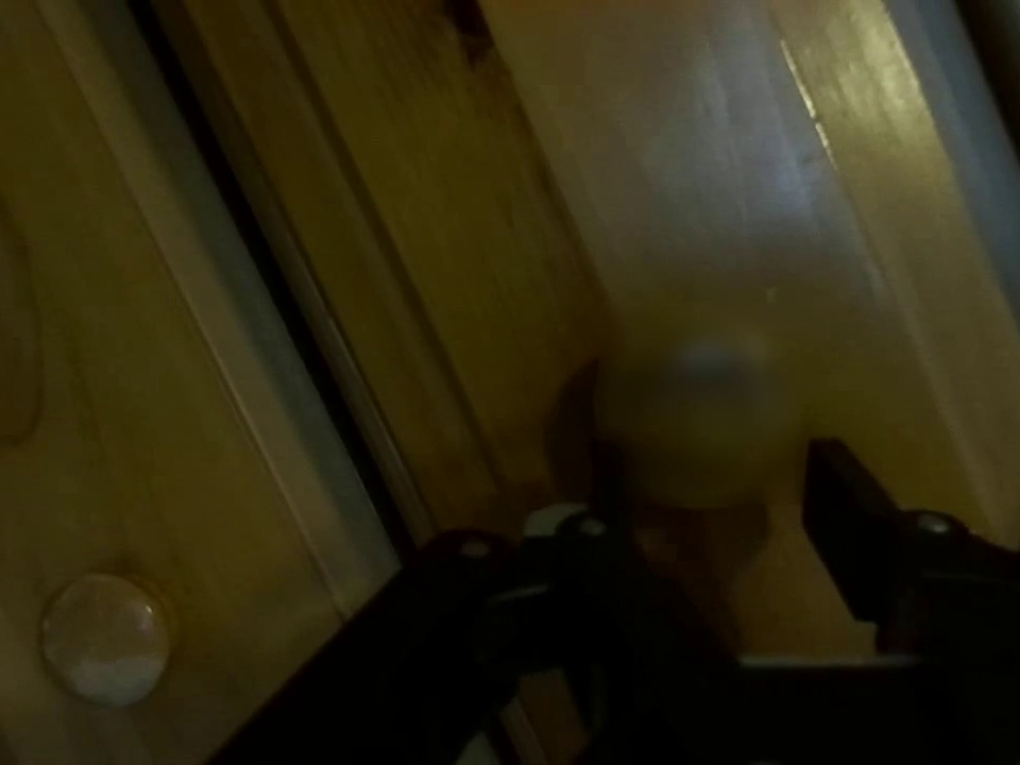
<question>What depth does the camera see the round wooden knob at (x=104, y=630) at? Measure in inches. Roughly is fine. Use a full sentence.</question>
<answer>The round wooden knob at (x=104, y=630) is at a depth of 10 in.</answer>
